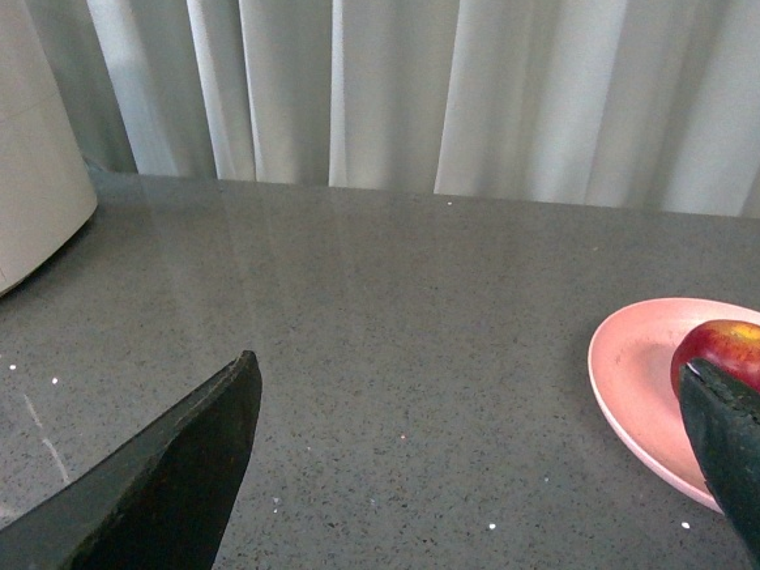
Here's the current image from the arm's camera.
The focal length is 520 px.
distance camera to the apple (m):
0.360
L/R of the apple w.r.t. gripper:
right
